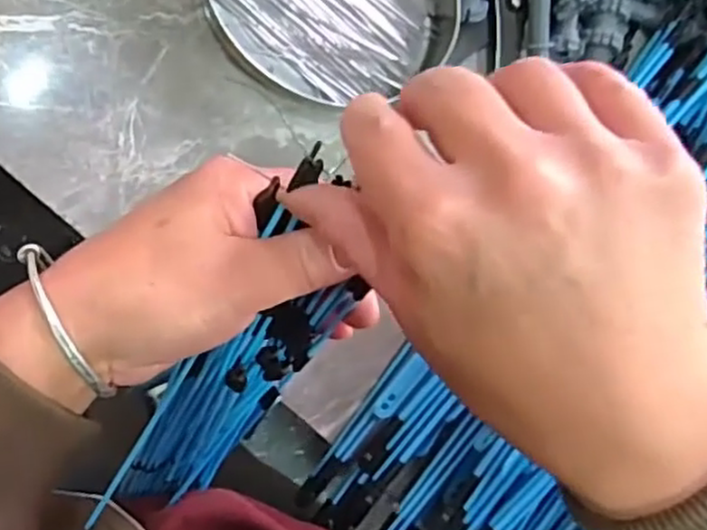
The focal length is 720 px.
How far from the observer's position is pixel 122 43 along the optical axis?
35.3 cm

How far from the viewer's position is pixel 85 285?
218mm

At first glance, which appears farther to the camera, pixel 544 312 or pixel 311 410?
pixel 311 410

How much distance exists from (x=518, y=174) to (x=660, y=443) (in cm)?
7.2

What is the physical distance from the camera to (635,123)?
204 mm

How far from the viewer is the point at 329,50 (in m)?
0.385

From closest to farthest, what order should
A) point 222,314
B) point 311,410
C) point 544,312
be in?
point 544,312 < point 222,314 < point 311,410

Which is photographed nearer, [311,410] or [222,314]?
[222,314]

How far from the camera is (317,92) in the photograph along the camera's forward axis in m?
0.389

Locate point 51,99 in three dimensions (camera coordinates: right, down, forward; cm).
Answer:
(-15.3, -8.4, 34.2)

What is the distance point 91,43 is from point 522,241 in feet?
0.862

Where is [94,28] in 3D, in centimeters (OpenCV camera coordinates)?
(-13.2, -12.0, 34.8)

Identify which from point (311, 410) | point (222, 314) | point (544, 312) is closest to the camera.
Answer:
point (544, 312)

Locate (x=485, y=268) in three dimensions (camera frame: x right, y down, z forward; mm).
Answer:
(29, 1, 181)

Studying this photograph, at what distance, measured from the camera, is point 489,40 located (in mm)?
417

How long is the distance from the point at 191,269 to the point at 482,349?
3.60 inches

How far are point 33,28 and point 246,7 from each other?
0.109 m

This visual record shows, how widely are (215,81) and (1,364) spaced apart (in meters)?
0.209

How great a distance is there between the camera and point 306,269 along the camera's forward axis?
24.4 cm

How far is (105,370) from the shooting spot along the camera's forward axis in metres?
0.233

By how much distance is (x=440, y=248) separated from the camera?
182mm

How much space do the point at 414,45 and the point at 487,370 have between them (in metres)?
0.259
